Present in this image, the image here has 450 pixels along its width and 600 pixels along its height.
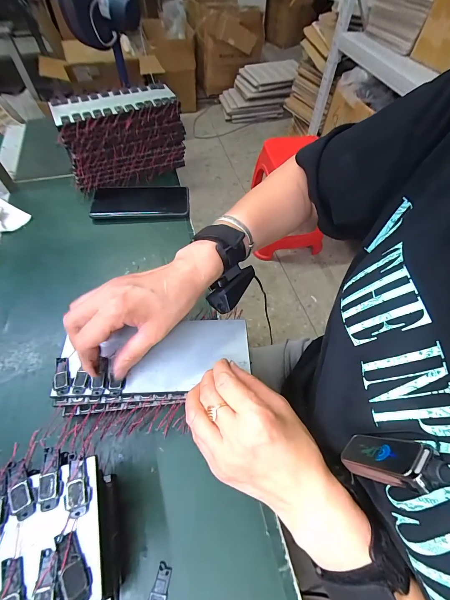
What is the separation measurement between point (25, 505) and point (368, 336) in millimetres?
278

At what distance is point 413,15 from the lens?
3.036ft

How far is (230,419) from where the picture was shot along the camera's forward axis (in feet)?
0.710

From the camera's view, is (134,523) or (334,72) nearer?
(134,523)

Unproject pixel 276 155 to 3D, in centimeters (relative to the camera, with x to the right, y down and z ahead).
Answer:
(22.5, -63.4, 120.5)

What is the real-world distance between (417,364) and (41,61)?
80.39 inches

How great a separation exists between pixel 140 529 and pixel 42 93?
2459mm

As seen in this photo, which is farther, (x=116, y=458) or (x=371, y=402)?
(x=116, y=458)

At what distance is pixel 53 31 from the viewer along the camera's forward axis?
60.68 inches

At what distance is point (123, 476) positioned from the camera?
0.892 ft

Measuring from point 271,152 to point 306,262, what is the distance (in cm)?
51.3

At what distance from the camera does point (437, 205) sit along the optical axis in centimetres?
19.3

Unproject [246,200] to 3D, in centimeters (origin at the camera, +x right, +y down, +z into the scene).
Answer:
(2.6, -11.9, 33.1)

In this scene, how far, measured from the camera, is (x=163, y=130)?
18.83 inches

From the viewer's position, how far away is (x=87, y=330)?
0.240 m

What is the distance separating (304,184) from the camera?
0.331m

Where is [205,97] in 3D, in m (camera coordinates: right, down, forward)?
(-0.154, -1.569, 2.135)

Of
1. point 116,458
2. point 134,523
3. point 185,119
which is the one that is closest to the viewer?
point 134,523

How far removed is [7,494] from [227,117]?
7.197ft

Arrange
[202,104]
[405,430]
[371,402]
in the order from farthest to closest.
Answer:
[202,104]
[371,402]
[405,430]

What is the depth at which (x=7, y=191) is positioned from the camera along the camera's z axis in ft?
1.591

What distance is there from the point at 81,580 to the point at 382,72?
146.1cm
